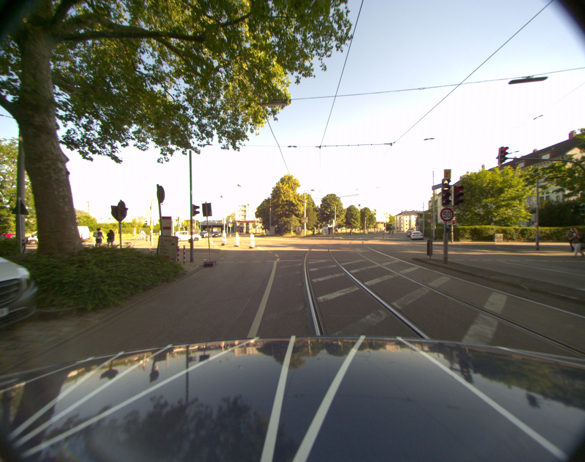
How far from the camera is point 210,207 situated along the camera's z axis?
9.57m

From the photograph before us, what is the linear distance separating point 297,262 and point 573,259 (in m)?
14.8

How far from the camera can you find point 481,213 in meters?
27.7

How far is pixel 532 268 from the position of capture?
8517 millimetres

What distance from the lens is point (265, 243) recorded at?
2430cm

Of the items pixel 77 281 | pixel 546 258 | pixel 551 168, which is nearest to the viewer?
pixel 77 281

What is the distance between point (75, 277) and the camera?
4.51 meters

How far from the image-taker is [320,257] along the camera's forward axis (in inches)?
471

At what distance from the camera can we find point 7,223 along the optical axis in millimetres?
13220

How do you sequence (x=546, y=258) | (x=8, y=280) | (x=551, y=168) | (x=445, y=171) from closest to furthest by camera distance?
(x=8, y=280)
(x=445, y=171)
(x=546, y=258)
(x=551, y=168)

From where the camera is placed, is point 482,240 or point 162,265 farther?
point 482,240

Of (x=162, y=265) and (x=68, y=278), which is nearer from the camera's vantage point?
(x=68, y=278)

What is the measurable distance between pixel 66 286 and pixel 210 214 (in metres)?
5.72

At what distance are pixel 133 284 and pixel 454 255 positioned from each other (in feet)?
52.8

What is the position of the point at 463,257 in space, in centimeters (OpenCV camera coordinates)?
(982, 137, 1185)

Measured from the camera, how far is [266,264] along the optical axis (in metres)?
10.2

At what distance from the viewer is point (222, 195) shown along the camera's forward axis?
3419 cm

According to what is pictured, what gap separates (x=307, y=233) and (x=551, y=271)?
39.5m

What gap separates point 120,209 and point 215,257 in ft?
18.1

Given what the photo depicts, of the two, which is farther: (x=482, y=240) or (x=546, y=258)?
(x=482, y=240)

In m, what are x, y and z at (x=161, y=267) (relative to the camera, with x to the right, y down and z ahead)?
(-4.16, 1.08, 6.47)

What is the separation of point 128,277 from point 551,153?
56.8 m

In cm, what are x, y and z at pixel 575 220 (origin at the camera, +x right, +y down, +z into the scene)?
(3979, -175, 2899)
